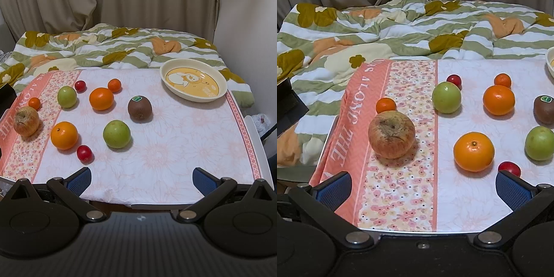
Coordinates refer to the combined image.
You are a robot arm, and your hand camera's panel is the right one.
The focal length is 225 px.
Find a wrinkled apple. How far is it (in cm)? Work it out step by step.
Pixel: (391, 134)
Endpoints: (391, 110), (391, 158)
Span in pixels = 158 - 110 = 48 px
Physical span ≈ 7.1 cm
Depth = focal length · physical span / span in pixels = 225 · 7.1 / 48 = 33.3 cm
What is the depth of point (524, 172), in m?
0.311
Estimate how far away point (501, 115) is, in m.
0.383
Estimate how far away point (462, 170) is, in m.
0.326
